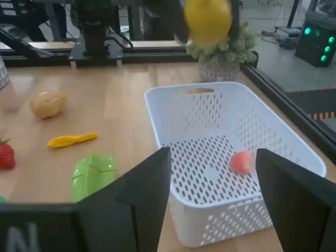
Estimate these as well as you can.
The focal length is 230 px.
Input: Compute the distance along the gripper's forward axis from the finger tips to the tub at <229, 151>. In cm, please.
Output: 21.4 centimetres
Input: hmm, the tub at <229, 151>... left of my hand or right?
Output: Right
